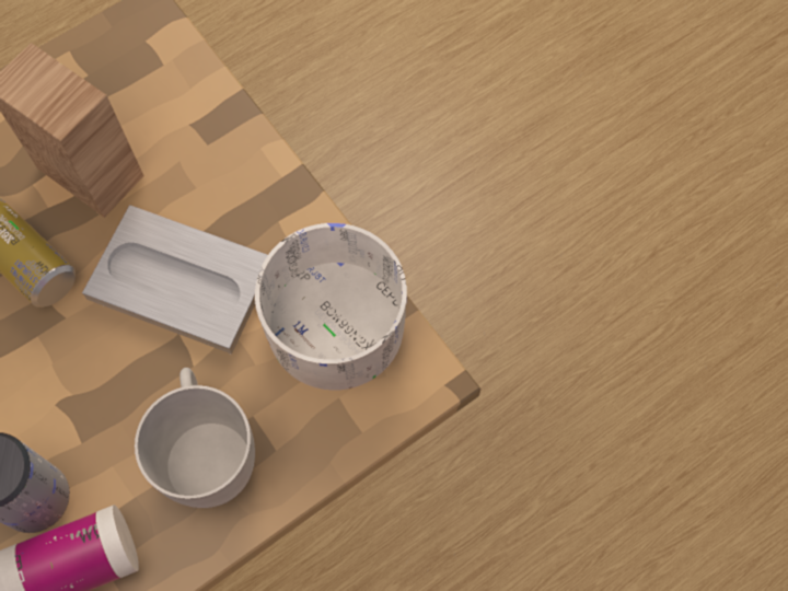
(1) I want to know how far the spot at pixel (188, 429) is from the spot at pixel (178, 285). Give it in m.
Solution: 0.149
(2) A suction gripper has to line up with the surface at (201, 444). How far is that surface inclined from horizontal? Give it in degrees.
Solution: 0
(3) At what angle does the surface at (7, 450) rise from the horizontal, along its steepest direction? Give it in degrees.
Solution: 0
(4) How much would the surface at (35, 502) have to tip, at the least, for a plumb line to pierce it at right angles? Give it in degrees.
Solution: 90
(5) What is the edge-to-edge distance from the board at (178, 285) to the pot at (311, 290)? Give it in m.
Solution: 0.016
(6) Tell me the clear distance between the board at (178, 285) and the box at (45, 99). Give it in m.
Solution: 0.019
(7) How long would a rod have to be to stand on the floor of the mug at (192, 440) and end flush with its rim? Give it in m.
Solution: 0.087
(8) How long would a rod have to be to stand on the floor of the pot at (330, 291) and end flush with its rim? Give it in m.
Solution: 0.080
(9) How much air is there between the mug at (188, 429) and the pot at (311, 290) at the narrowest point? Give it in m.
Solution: 0.063
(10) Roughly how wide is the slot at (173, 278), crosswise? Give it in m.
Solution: 0.044
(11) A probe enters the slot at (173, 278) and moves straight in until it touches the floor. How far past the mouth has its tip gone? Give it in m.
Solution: 0.010
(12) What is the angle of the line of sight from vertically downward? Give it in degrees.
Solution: 22
